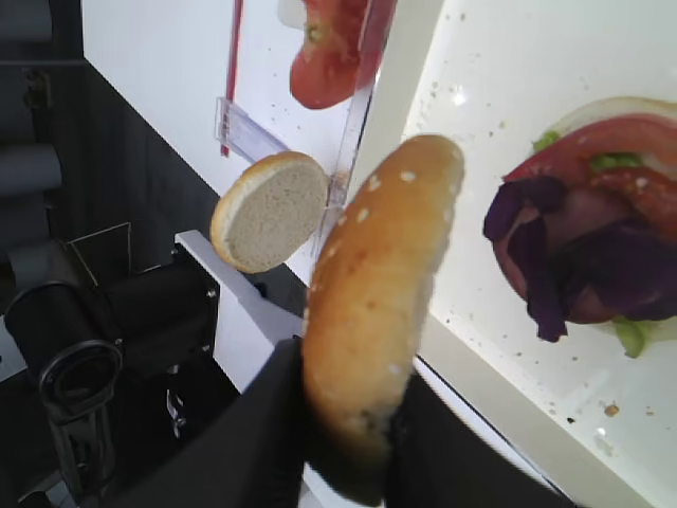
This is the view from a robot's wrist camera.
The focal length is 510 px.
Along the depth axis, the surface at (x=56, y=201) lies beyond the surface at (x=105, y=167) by 40.8 in.
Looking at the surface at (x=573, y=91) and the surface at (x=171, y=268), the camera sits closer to the surface at (x=573, y=91).
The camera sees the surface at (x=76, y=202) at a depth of 154.1 in.
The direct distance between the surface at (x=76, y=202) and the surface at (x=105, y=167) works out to 33.6 in.
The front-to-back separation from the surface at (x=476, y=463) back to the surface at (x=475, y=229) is 8.0 in.
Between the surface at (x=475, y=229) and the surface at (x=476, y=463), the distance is 8.4 in.
